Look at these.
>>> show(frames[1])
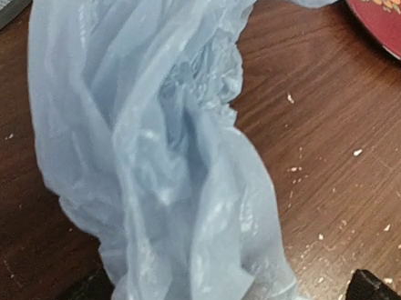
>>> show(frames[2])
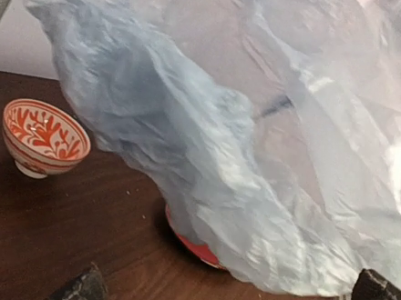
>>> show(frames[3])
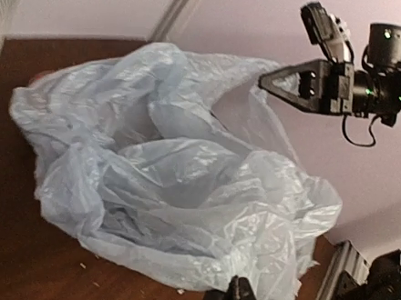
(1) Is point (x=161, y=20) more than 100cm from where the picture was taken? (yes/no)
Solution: No.
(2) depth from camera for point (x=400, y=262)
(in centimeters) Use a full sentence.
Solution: The depth of point (x=400, y=262) is 39.4cm.
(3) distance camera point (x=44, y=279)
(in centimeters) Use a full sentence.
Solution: Judging by eye, point (x=44, y=279) is 27.6cm from the camera.
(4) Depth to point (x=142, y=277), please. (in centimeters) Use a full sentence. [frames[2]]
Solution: From where the picture was taken, point (x=142, y=277) is about 31.7cm away.
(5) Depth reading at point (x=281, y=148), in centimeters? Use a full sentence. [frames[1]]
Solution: Measured from the camera, point (x=281, y=148) is 20.5cm away.
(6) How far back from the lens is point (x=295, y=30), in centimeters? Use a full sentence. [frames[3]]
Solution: Point (x=295, y=30) is at a depth of 61.2cm.
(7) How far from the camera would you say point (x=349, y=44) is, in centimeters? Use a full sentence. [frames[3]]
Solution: Along the camera's viewing axis, point (x=349, y=44) is 33.0cm out.
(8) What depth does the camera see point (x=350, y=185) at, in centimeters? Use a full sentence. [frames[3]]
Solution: Point (x=350, y=185) appears at a camera distance of 61.7cm.
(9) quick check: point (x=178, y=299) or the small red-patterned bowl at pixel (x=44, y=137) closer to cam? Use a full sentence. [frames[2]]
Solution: Looking at point (x=178, y=299) and the small red-patterned bowl at pixel (x=44, y=137), what sits nearer the lens is point (x=178, y=299).
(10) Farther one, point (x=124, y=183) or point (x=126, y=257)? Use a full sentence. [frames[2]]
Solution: Seen from the camera, of point (x=124, y=183) and point (x=126, y=257) the further one is point (x=124, y=183).
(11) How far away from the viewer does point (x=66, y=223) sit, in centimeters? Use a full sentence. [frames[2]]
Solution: From the lens, point (x=66, y=223) is about 31.4cm away.
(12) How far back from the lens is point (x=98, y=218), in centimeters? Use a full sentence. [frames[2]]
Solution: Point (x=98, y=218) sits 35.7cm from the camera.
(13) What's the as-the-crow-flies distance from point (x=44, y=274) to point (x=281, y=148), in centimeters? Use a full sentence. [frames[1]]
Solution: Taking depth into account, point (x=44, y=274) and point (x=281, y=148) are 17.0cm apart.
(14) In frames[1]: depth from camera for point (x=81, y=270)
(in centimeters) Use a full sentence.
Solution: Point (x=81, y=270) lies at roughly 15.5cm from the camera.
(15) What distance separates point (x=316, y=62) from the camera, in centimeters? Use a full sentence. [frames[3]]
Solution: From where the picture was taken, point (x=316, y=62) is about 33.2cm away.
